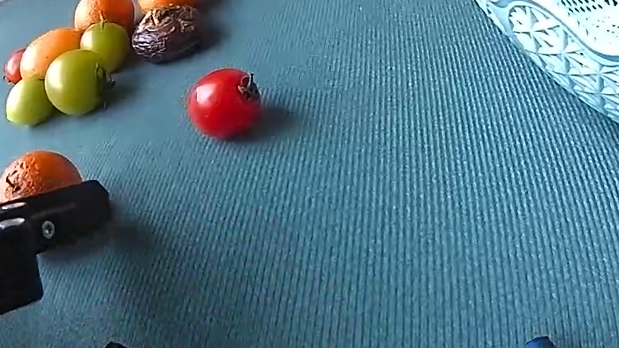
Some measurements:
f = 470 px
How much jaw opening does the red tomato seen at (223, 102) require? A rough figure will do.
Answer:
3 centimetres.
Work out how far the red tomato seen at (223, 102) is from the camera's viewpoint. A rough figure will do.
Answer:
16 centimetres.
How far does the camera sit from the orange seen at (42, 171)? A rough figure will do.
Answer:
14 centimetres.
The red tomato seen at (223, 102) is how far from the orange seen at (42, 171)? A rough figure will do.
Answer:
7 centimetres.
